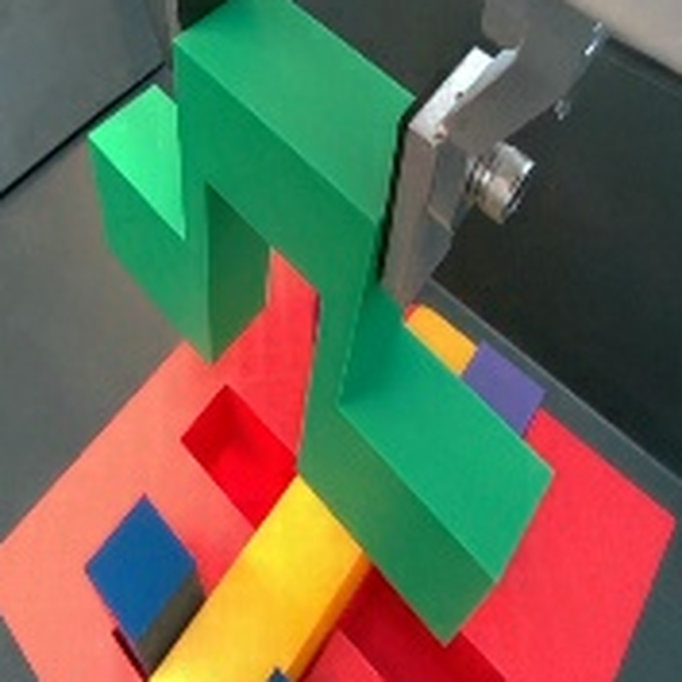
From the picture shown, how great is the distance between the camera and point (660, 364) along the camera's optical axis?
1.147 feet

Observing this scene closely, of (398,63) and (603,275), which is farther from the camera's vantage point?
(398,63)

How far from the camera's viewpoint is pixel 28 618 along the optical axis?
256mm

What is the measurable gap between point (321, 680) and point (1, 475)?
0.699 feet

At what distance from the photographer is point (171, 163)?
200 millimetres

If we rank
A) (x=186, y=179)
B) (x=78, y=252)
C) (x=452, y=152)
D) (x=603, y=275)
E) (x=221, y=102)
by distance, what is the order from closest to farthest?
1. (x=452, y=152)
2. (x=221, y=102)
3. (x=186, y=179)
4. (x=603, y=275)
5. (x=78, y=252)

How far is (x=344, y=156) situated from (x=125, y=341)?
0.965ft

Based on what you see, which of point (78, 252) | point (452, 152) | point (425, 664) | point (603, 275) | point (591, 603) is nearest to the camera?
point (452, 152)

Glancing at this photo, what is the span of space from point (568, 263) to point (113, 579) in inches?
10.83

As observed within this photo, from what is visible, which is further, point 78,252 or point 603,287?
point 78,252

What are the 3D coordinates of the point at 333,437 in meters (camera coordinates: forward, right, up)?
(0.178, -0.003, -0.021)

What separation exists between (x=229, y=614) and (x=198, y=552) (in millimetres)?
44

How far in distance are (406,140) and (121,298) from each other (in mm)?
329

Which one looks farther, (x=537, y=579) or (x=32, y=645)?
(x=537, y=579)

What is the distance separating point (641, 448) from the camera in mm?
376

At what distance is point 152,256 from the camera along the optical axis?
0.683 ft

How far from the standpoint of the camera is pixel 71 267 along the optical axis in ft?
1.337

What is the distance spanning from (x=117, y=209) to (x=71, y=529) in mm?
129

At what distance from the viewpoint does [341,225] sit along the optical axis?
130 mm

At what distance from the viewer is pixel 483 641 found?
0.269 metres

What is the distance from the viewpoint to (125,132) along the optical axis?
0.665 ft

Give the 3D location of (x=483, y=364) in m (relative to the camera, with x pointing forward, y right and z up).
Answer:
(0.263, 0.059, -0.007)

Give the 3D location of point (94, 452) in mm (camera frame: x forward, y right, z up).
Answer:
(292, -123, -42)
